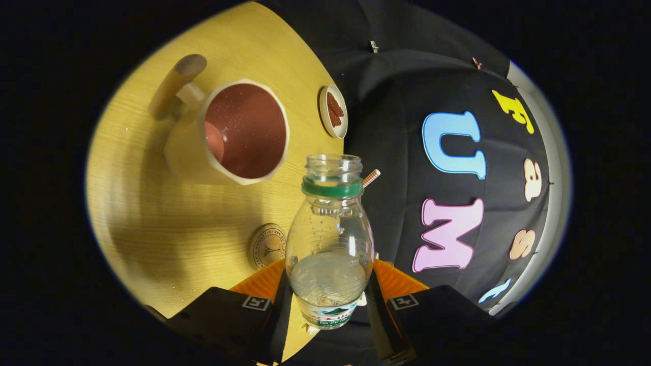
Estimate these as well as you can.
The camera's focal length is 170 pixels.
[request] Please give distance of the round coaster located at <265, 246> from the cup located at <231, 134>.
[reply] Around 190 mm.
[request] distance from the small white dish located at <333, 111> to the bottle located at <330, 244>?
[reply] ~504 mm
[request] Which of these is closer to the viewer: the cup located at <231, 134> or the point at <320, 195>?
[reply] It's the point at <320, 195>.
[request] what is distance of the small white dish located at <333, 111> to the camera
[reply] 477 mm or so.
